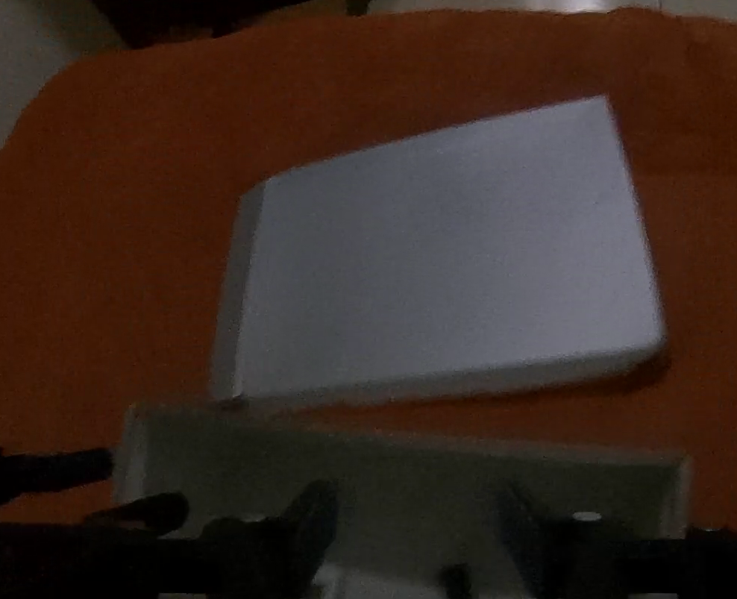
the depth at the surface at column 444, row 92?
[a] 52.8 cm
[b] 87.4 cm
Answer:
a
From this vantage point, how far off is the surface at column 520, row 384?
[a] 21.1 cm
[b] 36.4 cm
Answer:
b
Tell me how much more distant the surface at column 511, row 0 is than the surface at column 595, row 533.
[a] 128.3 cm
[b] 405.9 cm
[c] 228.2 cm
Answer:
a
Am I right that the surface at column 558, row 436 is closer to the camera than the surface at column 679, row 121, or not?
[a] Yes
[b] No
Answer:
a
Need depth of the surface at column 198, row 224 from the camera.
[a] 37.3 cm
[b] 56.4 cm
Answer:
b
